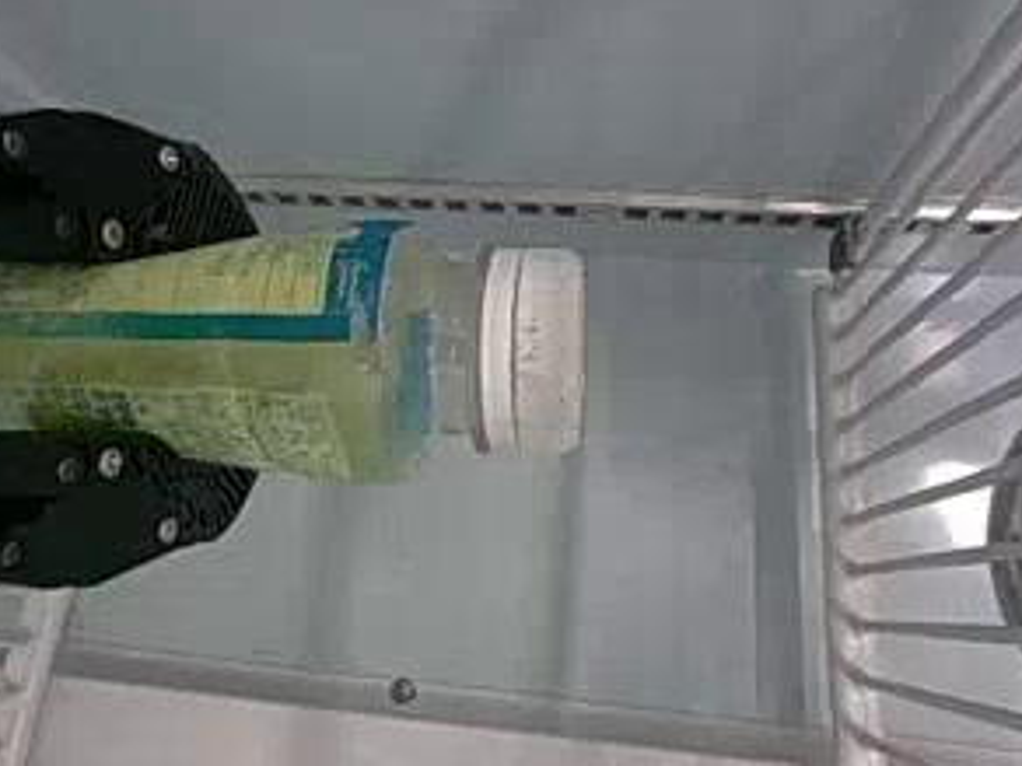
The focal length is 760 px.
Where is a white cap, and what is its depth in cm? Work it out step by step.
Position in the image: (533, 320)
Endpoints: (532, 250), (532, 445)
Size in the image = 445 − 250 = 195 px
True size ≈ 3.7 cm
Depth = focal length × true size / size in the image = 760 × 3.7 / 195 = 14.4 cm
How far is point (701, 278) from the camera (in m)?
0.317
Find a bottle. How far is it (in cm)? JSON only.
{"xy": [306, 351], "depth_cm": 13.3}
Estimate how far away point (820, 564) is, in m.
0.286
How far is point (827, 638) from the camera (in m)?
0.255
